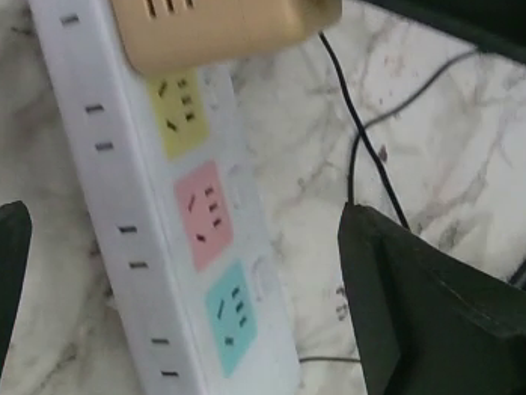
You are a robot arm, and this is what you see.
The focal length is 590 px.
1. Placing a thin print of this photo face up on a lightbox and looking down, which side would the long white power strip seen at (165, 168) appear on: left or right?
left
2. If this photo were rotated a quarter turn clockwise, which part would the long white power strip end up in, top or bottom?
top
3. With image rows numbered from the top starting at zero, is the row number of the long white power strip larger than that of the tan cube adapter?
yes
